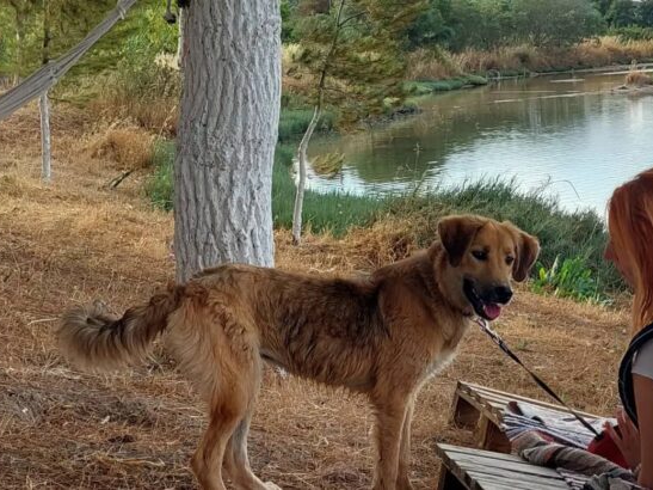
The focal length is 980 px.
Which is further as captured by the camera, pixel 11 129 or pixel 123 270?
pixel 11 129

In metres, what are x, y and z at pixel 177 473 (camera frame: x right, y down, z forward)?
(-0.73, 1.11, 4.81)

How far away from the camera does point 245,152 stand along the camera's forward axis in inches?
262

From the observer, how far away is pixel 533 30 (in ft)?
218

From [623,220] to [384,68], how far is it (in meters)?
11.7

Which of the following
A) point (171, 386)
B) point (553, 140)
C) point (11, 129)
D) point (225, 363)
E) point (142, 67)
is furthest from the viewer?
point (553, 140)

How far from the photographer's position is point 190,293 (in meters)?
4.41

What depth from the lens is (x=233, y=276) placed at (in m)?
4.55

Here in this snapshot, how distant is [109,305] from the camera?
7812 mm

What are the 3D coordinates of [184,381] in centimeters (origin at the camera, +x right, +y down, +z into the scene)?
(-91, 88, 635)

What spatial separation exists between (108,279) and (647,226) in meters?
6.47

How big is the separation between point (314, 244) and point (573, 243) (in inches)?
175

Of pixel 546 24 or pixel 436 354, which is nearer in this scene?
pixel 436 354

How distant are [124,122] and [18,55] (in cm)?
589

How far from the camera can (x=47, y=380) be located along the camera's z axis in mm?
5819

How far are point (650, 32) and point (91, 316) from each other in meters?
71.7

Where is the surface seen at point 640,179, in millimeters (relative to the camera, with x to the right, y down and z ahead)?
(1002, -208, 3128)

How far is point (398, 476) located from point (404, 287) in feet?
3.10

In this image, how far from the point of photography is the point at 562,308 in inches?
436

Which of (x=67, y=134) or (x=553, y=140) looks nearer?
(x=67, y=134)

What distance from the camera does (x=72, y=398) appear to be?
5.59 m

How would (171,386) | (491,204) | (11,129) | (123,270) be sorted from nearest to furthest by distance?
(171,386), (123,270), (491,204), (11,129)

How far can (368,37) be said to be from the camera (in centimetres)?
1459
